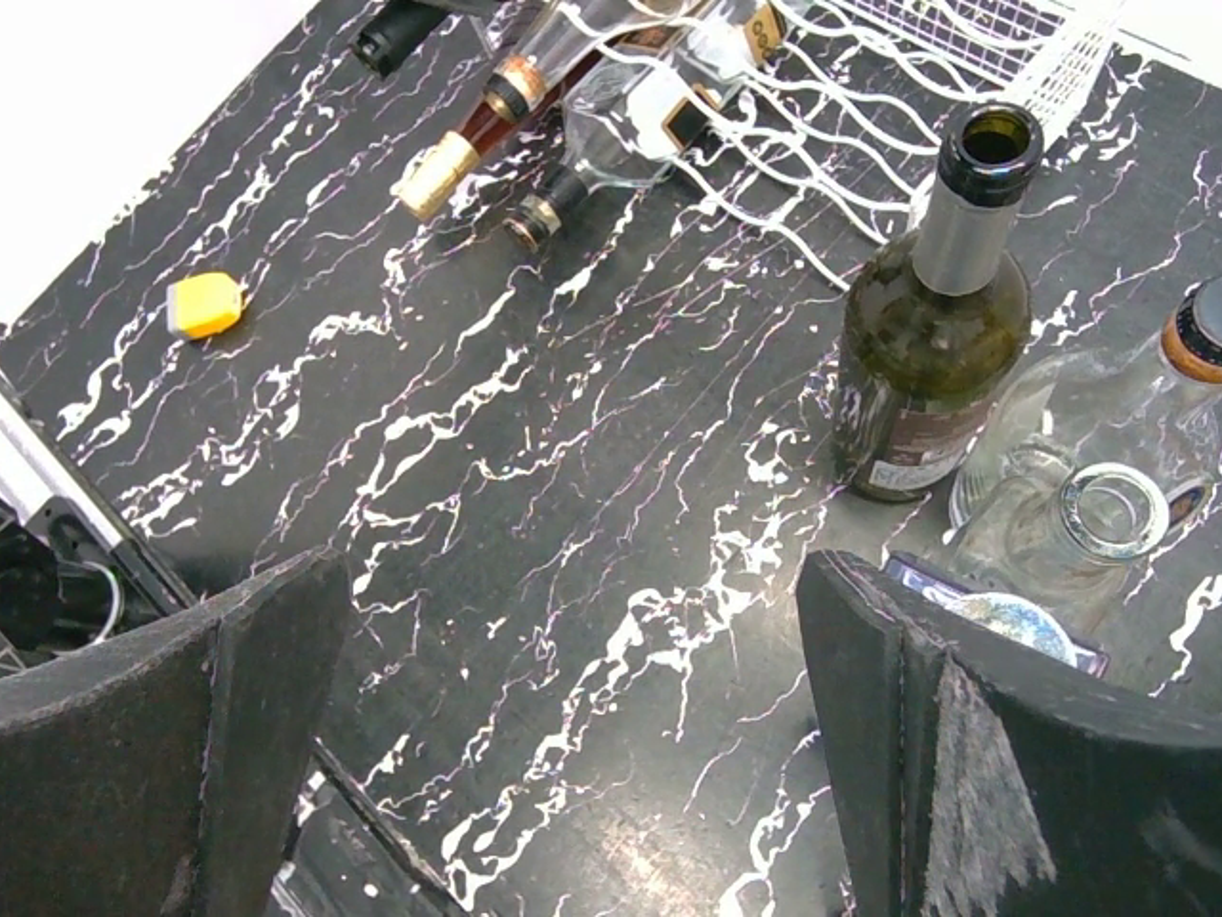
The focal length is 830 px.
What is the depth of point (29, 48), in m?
0.62
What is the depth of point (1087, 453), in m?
0.33
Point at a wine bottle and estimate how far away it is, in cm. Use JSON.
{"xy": [636, 119], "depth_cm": 53.6}
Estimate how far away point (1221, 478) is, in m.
0.47
